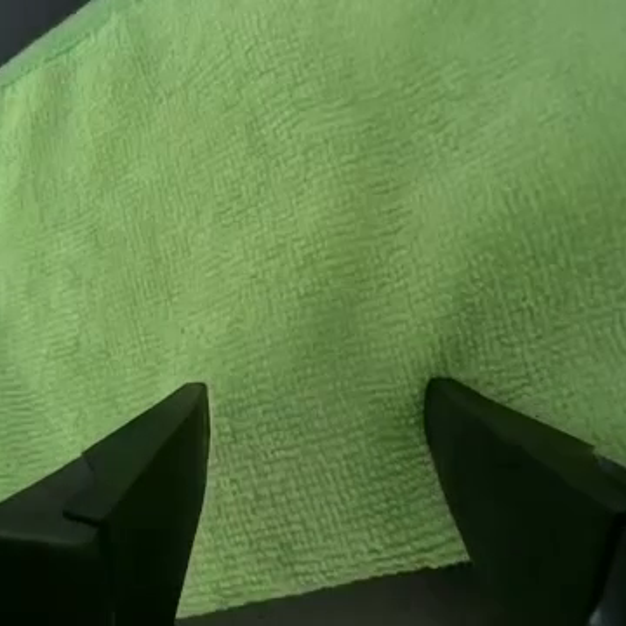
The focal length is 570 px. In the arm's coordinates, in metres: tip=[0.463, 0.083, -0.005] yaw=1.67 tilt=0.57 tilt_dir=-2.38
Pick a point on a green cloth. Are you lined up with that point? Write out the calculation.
Green cloth: at (308, 202)
Going straight down, the gripper lands at: (339, 413)
Offset right in the picture ≈ -0.006 m
Offset up in the picture ≈ 0.045 m
Picture right, in the arm's axes = (cos(yaw), sin(yaw)) = (cos(1.67), sin(1.67)) = (-0.099, 0.995)
Picture up, in the arm's axes = (-sin(yaw), cos(yaw)) = (-0.995, -0.099)
Move = offset right × picture right + offset up × picture up = -0.006 × (-0.099, 0.995) + 0.045 × (-0.995, -0.099) = (-0.044, -0.010) m
New position = tip + move = (0.463, 0.083) + (-0.044, -0.010) = (0.419, 0.073) m
Length of the move = √((-0.044)² + (-0.010)²) = 0.045 m
Lined up (within 0.02 m)? 0.045 ≥ 0.02, so no
